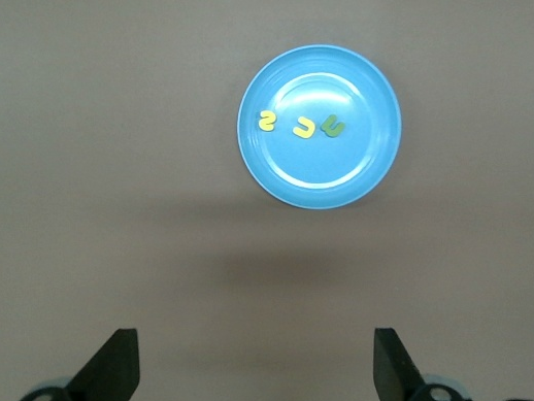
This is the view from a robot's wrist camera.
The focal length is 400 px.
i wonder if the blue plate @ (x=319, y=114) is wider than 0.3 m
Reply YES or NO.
NO
